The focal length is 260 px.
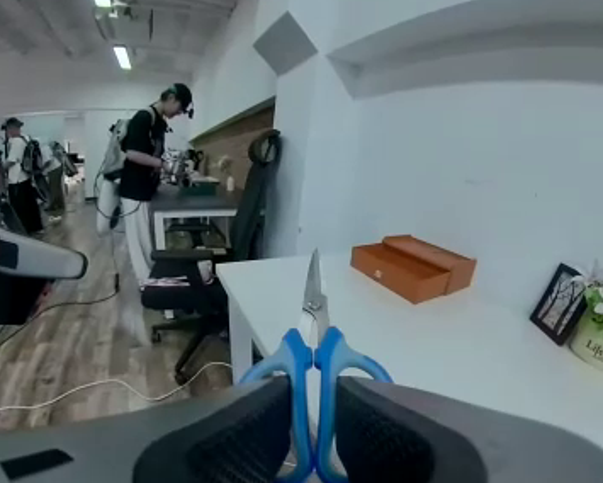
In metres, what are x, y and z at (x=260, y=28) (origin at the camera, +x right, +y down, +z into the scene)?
(-0.224, -1.144, 1.144)

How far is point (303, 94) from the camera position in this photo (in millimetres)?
1149

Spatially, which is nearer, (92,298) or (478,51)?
(478,51)

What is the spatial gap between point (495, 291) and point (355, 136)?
0.892 metres

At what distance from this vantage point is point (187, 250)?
43.34 inches

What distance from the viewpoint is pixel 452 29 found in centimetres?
62.9

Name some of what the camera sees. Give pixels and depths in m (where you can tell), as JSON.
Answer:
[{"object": "orange box", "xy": [415, 264], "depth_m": 0.752}, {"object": "white cable", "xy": [107, 383]}, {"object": "white desk", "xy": [476, 356], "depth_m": 0.411}, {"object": "black office chair", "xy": [225, 252], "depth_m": 1.490}, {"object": "wooden floor", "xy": [87, 356], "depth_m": 1.313}]

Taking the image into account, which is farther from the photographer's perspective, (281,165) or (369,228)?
(281,165)

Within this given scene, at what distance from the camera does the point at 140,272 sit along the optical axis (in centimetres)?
200.8

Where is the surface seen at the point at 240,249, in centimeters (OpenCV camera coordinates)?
(-31.1, 3.9, 128.6)

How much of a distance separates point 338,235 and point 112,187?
186.1 cm

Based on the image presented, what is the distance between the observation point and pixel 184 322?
5.360 ft

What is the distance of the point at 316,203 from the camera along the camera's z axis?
1225 mm

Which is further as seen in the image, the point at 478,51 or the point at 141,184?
the point at 141,184

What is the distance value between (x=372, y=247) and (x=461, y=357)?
0.466m

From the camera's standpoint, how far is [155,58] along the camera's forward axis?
4.576 meters

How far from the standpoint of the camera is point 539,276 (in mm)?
558

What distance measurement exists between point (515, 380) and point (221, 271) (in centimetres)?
70.2
